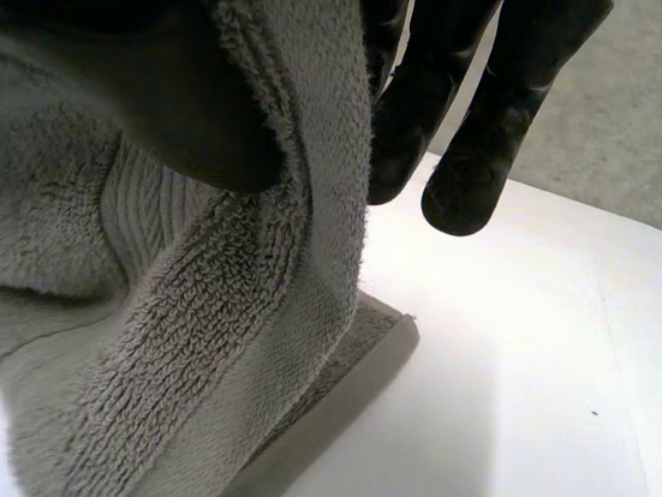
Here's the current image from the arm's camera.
distance from camera to pixel (660, 437) = 27.0 centimeters
camera-to-pixel (343, 430) distance = 22.6 centimeters
pixel (640, 281) vs pixel (3, 456) depth delta = 27.0 centimeters
pixel (333, 472) depth = 20.7 centimeters
